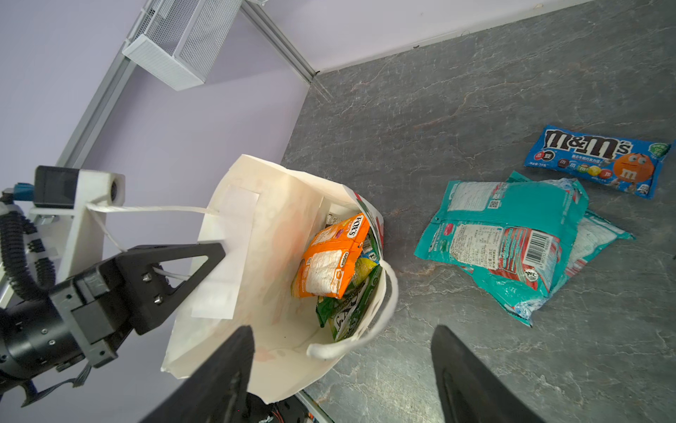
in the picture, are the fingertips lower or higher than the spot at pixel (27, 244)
Lower.
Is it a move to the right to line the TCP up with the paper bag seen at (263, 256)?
Nope.
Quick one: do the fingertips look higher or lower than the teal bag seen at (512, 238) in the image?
Lower.
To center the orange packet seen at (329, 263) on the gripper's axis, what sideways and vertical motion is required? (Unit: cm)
Left 1.2 cm, down 10.6 cm.
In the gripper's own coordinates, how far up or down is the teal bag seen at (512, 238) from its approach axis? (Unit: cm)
Down 6.3 cm.
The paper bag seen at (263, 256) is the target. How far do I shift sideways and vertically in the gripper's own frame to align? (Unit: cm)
Left 9.4 cm, down 9.9 cm.
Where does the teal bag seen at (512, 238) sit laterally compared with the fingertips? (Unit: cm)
Right 19.2 cm.
